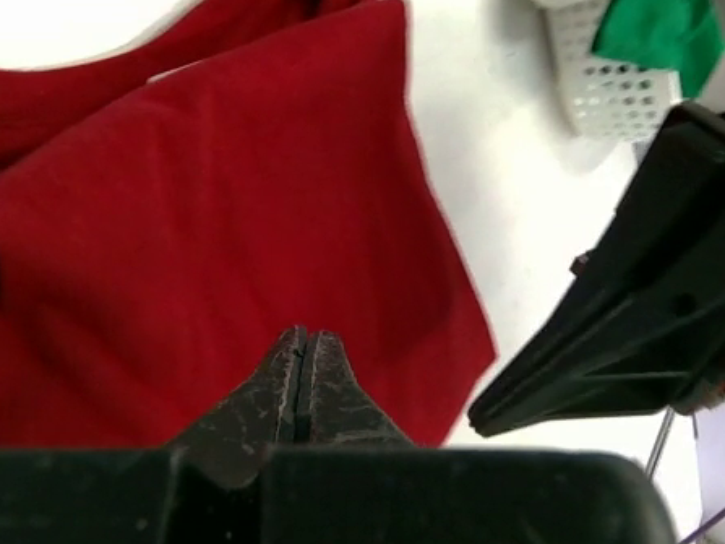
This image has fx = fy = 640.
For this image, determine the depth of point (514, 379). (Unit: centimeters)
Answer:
It's 23 cm away.
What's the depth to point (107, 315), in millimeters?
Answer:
The depth is 171 mm.
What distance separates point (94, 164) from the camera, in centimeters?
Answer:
Depth: 17 cm.
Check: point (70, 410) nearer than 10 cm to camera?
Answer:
no
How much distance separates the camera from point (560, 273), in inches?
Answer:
Approximately 20 in.
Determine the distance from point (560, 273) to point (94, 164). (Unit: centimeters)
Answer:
About 40 cm, straight-line.
